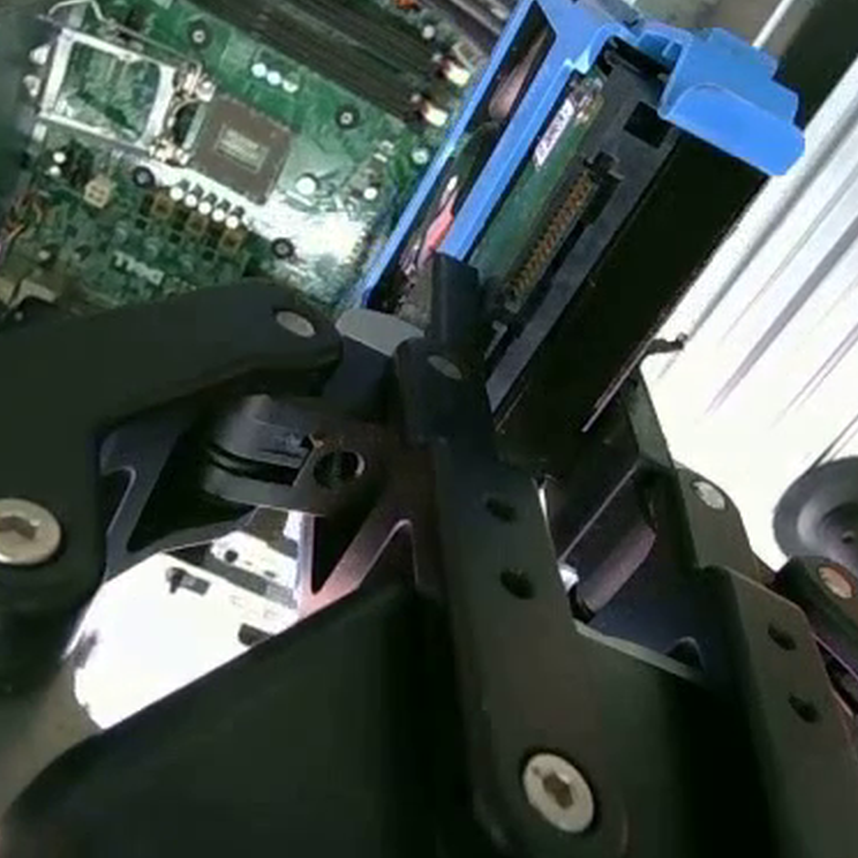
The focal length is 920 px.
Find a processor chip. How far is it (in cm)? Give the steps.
Pixel: (241, 151)
Endpoints: (202, 127), (281, 170)
Apparent size = sqrt((281 - 202)**2 + (170 - 127)**2) = 90 px
Actual size ~ 4.1 cm
Depth = focal length * actual size / apparent size = 920 * 4.1 / 90 = 41.9 cm
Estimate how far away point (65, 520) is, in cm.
7.1
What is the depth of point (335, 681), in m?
0.073
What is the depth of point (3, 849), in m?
0.054
